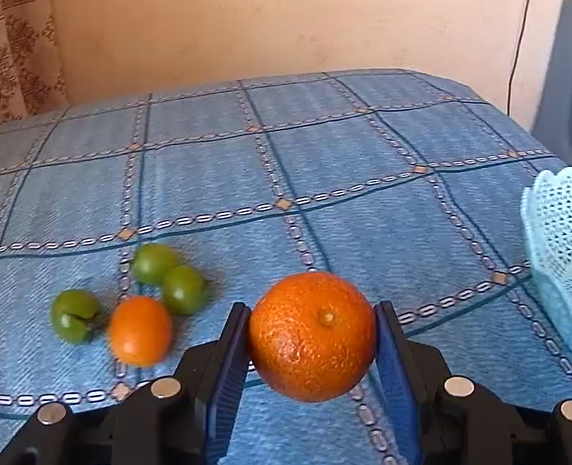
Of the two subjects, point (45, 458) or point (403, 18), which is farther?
point (403, 18)

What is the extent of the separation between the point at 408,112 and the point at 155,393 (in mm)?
422

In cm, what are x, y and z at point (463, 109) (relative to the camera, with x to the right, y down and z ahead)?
(21.7, -15.0, 42.9)

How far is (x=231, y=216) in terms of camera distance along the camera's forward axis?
30.1 centimetres

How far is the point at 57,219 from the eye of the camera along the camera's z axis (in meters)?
0.292

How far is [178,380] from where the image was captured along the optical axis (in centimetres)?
7.9

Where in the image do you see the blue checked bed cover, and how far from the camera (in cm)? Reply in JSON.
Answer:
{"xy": [253, 187], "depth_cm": 32.6}

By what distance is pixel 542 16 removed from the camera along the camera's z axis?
1055 mm

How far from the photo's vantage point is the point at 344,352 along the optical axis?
100mm

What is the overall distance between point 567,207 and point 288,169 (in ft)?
0.786

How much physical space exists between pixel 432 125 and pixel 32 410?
432mm

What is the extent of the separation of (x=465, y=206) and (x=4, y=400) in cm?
36.6

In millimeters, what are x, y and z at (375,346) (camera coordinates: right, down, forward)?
(25, 33, 106)

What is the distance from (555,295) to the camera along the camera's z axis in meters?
0.159

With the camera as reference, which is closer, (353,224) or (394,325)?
(394,325)

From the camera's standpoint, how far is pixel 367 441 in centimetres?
17.6

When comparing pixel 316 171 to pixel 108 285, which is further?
pixel 316 171

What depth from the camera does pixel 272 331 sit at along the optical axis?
104 mm
